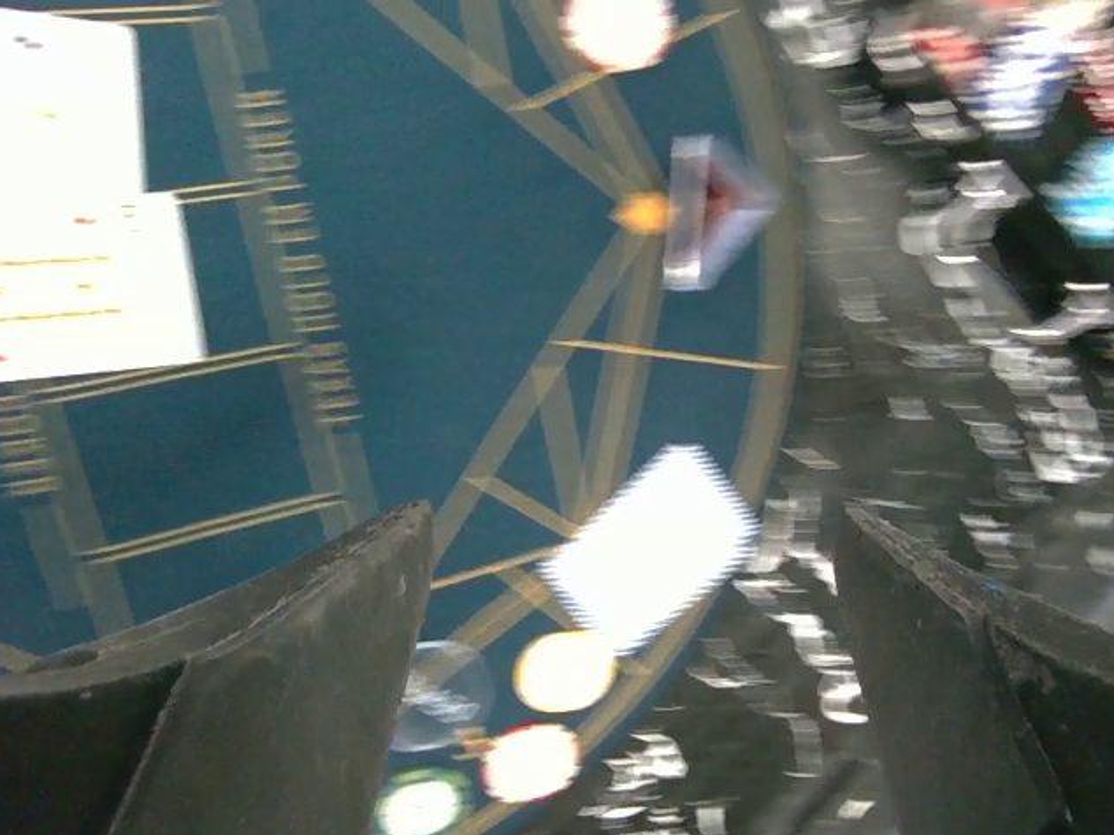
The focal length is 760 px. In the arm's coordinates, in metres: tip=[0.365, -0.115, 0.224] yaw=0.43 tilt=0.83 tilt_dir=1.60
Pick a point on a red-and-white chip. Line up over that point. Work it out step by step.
Red-and-white chip: pixel (631, 36)
Going straight down, the gripper lands at: (454, 414)
Offset right in the image ≈ 0.082 m
Offset up in the image ≈ 0.168 m
Image right, in the arm's axes = (cos(yaw), sin(yaw)) = (cos(0.43), sin(0.43)) = (0.909, 0.417)
Image up, in the arm's axes = (-sin(yaw), cos(yaw)) = (-0.417, 0.909)
Move = offset right · image right + offset up · image up = 0.082 · (0.909, 0.417) + 0.168 · (-0.417, 0.909) = (0.004, 0.187) m
Goal = tip + move = (0.365, -0.115) + (0.004, 0.187) = (0.369, 0.072) m
Length of the move = √(0.004² + 0.187²) = 0.187 m
Lined up to begin with (within 0.02 m)? 0.187 ≥ 0.02, so no
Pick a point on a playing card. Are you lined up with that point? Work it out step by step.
Playing card: pixel (51, 282)
Going straight down, the gripper lands at: (454, 414)
Offset right in the image ≈ -0.142 m
Offset up in the image ≈ 0.054 m
Image right, in the arm's axes = (cos(yaw), sin(yaw)) = (cos(0.43), sin(0.43)) = (0.909, 0.417)
Image up, in the arm's axes = (-sin(yaw), cos(yaw)) = (-0.417, 0.909)
Move = offset right · image right + offset up · image up = -0.142 · (0.909, 0.417) + 0.054 · (-0.417, 0.909) = (-0.152, -0.010) m
Goal = tip + move = (0.365, -0.115) + (-0.152, -0.010) = (0.213, -0.125) m
Length of the move = √((-0.152)² + (-0.010)²) = 0.152 m
Lined up (within 0.02 m)? 0.152 ≥ 0.02, so no
